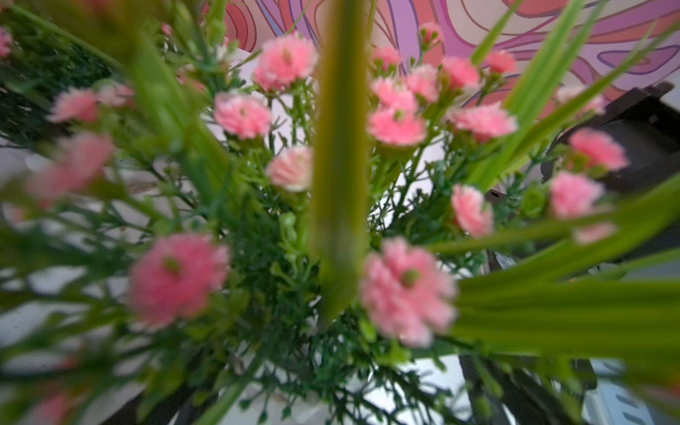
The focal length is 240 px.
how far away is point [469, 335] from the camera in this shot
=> about 0.075 meters
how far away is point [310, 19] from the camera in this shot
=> about 0.433 meters
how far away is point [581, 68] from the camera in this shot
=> about 0.369 meters
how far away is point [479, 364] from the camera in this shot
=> about 0.080 meters
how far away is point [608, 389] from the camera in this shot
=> about 0.186 meters
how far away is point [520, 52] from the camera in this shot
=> about 0.377 meters
